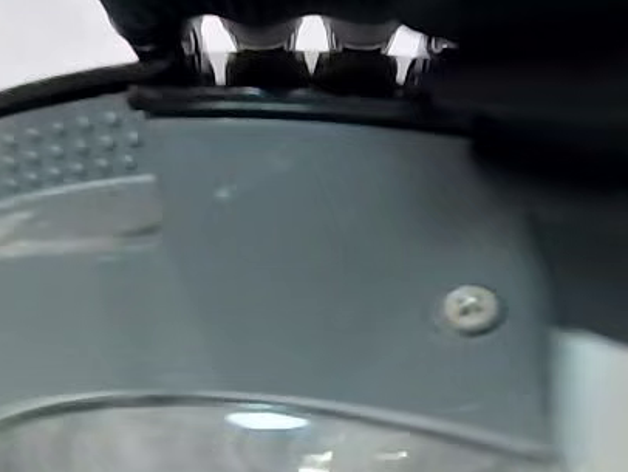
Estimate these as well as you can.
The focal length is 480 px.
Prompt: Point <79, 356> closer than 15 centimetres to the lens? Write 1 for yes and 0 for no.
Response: 1

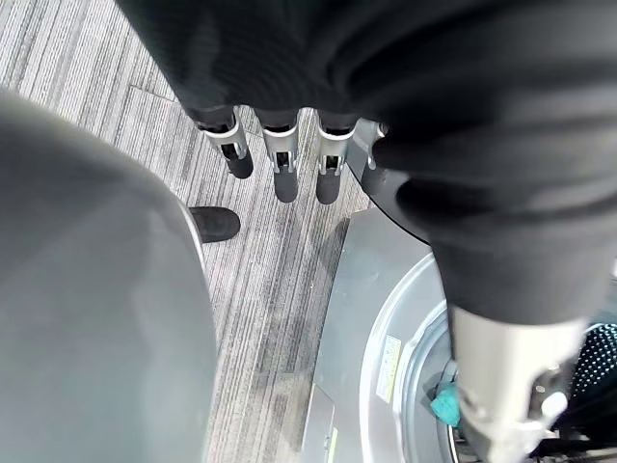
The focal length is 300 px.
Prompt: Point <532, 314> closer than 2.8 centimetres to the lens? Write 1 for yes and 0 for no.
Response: 0

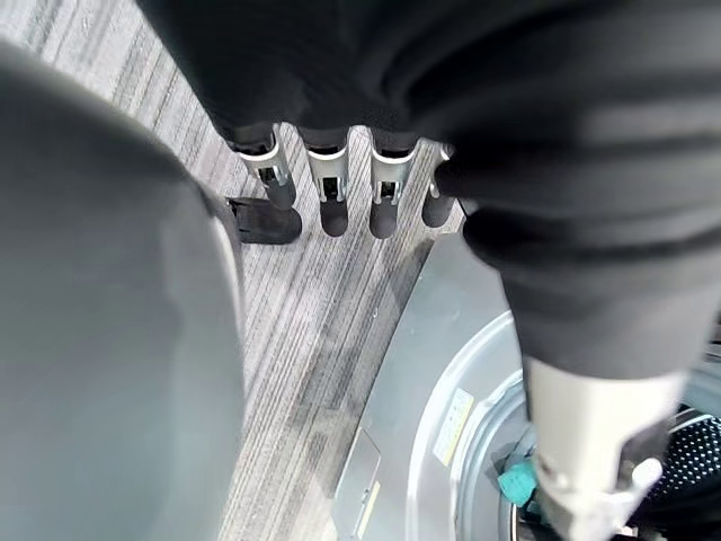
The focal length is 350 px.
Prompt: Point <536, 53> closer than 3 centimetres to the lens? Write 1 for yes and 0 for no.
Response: 0

